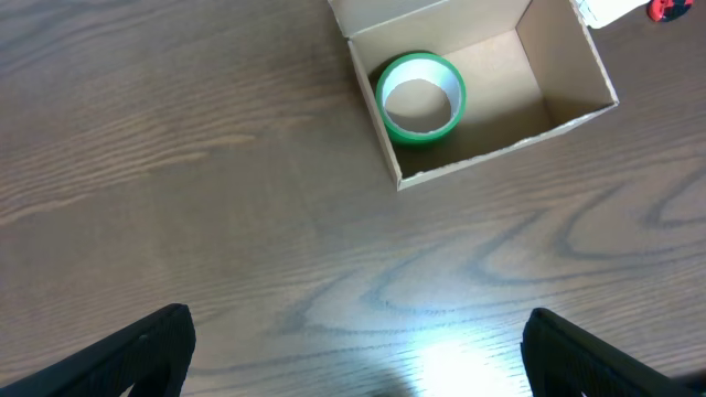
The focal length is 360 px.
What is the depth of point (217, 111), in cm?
43.0
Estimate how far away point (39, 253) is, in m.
0.44
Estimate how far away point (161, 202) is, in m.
0.43
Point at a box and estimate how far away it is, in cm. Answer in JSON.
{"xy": [515, 43], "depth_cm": 40.0}
